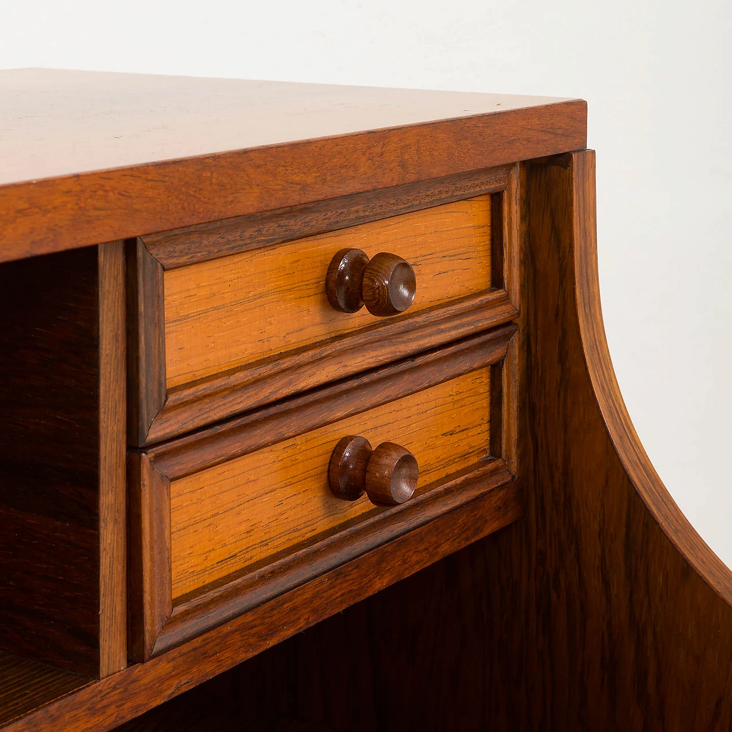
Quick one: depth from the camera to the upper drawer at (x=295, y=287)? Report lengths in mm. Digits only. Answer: 603
